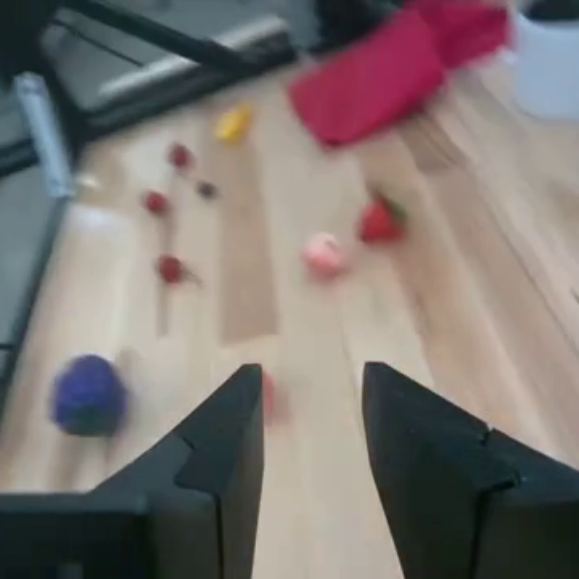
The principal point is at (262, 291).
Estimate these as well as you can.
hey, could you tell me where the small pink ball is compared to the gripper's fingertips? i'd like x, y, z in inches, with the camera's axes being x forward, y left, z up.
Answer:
(10.4, -1.3, 1.7)
